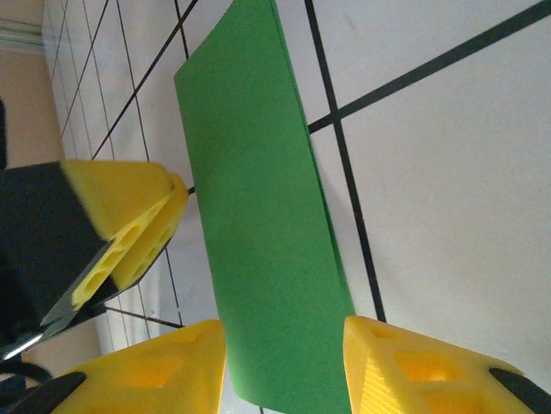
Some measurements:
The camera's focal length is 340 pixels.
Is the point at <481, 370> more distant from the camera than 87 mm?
No
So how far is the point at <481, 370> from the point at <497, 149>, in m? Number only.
0.056
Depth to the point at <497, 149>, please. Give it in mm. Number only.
88
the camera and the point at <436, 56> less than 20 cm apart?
Yes
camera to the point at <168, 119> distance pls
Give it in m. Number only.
0.243
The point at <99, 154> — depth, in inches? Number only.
16.3
